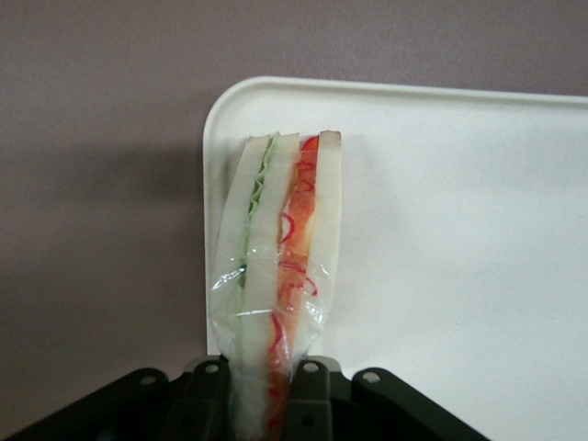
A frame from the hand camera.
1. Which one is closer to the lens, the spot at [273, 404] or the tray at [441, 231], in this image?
the spot at [273, 404]
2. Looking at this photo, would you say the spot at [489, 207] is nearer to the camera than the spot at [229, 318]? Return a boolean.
false
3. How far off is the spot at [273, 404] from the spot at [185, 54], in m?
0.169 metres
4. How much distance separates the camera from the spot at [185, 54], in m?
0.183 metres
